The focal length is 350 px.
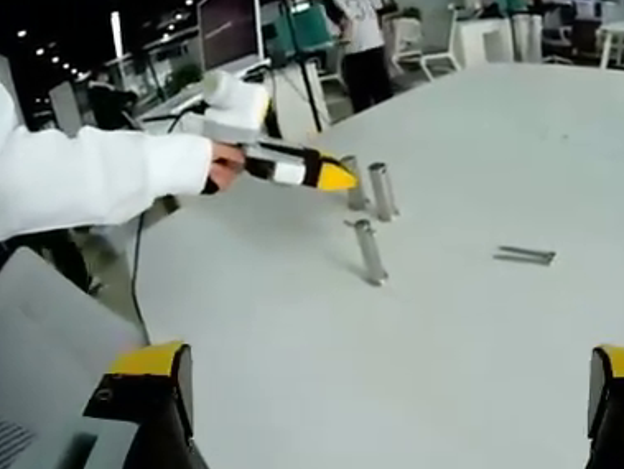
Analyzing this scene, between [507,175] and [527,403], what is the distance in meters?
0.30

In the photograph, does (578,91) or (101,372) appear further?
(578,91)

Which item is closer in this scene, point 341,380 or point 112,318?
point 341,380

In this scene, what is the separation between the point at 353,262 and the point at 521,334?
0.578 ft

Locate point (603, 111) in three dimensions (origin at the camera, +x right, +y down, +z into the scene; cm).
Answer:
(52.5, -21.7, 44.2)

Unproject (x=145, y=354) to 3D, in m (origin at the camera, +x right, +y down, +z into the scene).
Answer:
(-0.054, 0.039, 0.098)

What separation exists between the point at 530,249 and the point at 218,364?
0.29 m

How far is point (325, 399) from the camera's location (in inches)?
8.88

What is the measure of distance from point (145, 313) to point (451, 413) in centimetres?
33.8

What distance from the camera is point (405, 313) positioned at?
266 millimetres

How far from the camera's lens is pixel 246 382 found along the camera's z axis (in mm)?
258

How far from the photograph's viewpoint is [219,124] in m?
0.35

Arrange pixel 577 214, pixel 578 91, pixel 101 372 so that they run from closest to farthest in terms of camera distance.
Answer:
pixel 101 372 → pixel 577 214 → pixel 578 91

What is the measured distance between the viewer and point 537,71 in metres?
0.76

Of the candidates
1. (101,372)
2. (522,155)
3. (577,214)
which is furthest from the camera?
(522,155)

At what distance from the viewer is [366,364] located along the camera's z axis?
23.9 cm

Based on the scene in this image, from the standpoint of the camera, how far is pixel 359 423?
20.1cm

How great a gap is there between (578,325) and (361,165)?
1.301ft

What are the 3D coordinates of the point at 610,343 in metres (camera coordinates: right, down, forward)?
(0.195, 0.083, 0.165)

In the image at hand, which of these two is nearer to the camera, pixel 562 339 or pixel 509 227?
pixel 562 339

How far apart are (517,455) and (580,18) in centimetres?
511.0

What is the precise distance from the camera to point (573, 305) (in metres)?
0.20

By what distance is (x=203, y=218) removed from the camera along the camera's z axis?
1.792 ft
